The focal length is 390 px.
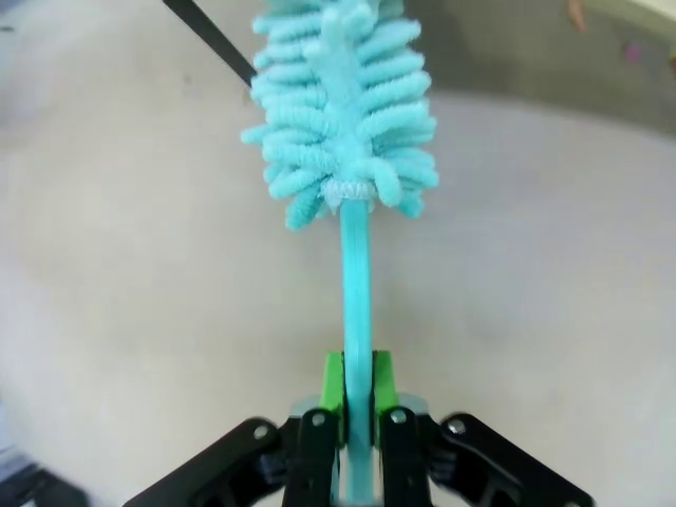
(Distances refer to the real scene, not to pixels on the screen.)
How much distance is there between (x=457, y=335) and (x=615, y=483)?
198mm

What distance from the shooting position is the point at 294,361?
275 millimetres

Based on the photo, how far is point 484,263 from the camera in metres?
0.237

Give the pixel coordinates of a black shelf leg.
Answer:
(212, 36)

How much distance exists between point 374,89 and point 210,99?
0.217m

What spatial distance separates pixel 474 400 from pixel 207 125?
28.7 cm

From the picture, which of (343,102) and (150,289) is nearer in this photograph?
(343,102)

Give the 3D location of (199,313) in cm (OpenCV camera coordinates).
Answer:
(-10.4, 3.8, 29.4)

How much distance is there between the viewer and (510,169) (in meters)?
0.228

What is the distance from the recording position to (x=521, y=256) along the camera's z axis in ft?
0.753

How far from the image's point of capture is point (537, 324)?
229 mm

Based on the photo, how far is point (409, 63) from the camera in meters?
0.108

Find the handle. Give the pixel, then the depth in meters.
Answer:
[356,297], 0.119 meters

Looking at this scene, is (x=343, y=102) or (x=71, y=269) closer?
(x=343, y=102)

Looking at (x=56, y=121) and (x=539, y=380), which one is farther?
(x=56, y=121)

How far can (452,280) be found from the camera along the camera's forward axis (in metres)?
0.243

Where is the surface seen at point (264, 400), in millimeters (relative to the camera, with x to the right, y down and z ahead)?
(-50, 105, 284)

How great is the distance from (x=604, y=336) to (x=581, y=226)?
0.078 meters

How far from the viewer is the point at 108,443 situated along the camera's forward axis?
339mm
